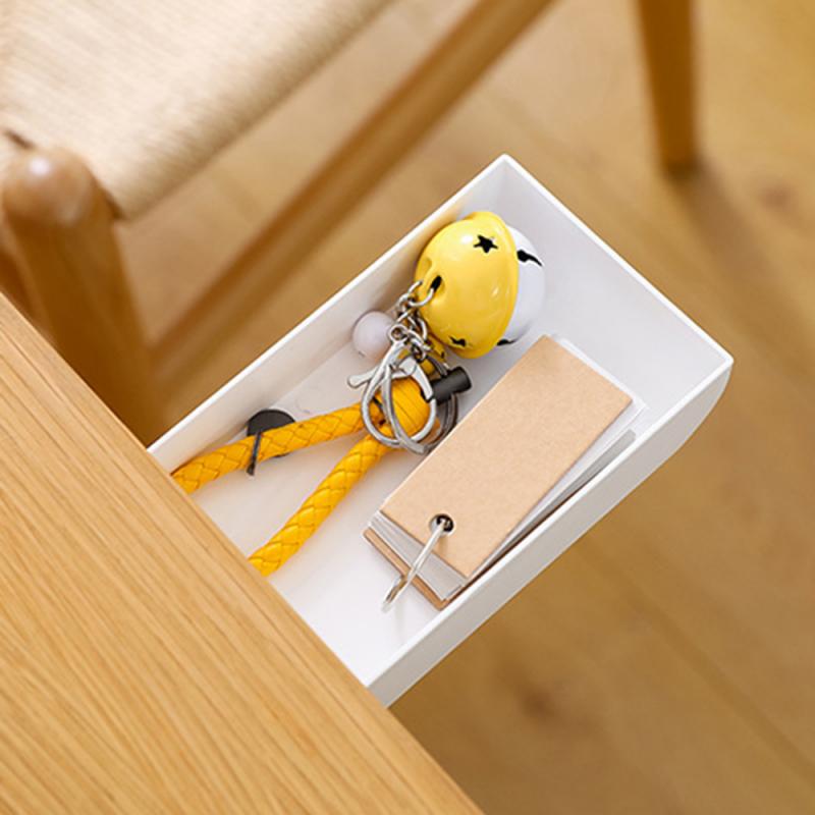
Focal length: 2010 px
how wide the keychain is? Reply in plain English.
The breadth of the keychain is about 50 millimetres.
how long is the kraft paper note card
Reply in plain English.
The longest measurement of the kraft paper note card is around 99 millimetres.
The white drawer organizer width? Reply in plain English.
The true width of the white drawer organizer is 126 millimetres.
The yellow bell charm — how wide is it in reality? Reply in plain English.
A grasp on the yellow bell charm requires a jaw opening of about 52 millimetres.
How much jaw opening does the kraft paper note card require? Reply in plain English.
Measured across, the kraft paper note card comes to 44 millimetres.
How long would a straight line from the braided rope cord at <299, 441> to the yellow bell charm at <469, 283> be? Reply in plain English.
The straight-line distance between the braided rope cord at <299, 441> and the yellow bell charm at <469, 283> is 84 millimetres.
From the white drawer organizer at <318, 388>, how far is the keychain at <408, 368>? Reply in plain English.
A string stretched from the white drawer organizer at <318, 388> to the keychain at <408, 368> would measure 43 millimetres.
